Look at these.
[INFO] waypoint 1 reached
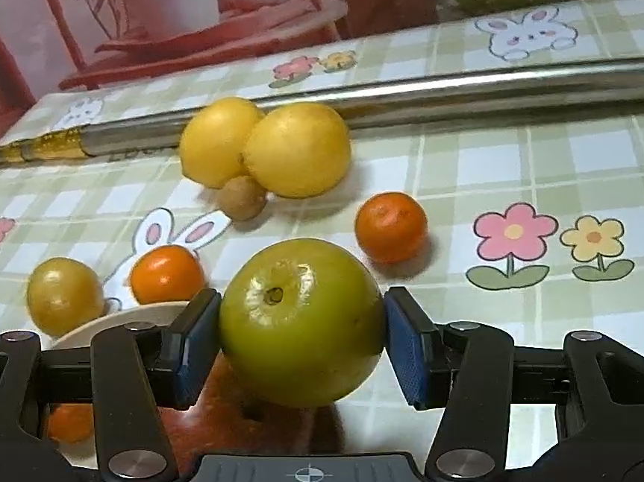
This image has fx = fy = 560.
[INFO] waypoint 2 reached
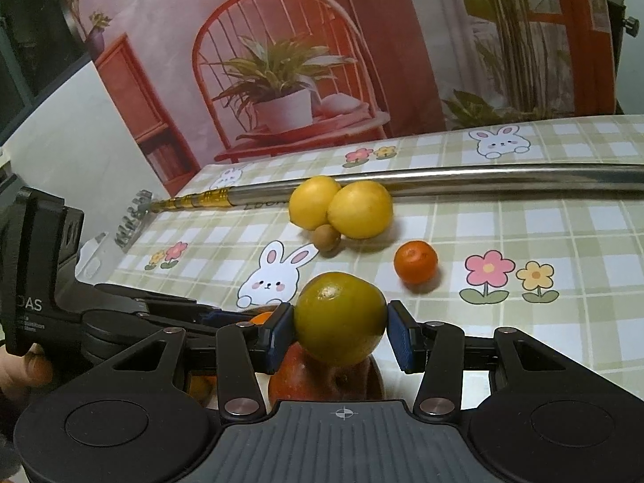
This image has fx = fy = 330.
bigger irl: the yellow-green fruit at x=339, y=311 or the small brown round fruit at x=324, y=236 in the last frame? The yellow-green fruit.
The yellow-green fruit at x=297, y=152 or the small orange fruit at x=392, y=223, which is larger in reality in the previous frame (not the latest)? The yellow-green fruit.
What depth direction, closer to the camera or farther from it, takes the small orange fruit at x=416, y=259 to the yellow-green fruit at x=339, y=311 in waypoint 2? Closer.
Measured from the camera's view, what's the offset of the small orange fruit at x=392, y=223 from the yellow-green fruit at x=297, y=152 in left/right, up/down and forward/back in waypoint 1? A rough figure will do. Right: 0.04 metres / down: 0.03 metres / back: 0.05 metres.
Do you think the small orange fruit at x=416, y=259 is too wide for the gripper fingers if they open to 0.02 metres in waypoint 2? Yes.
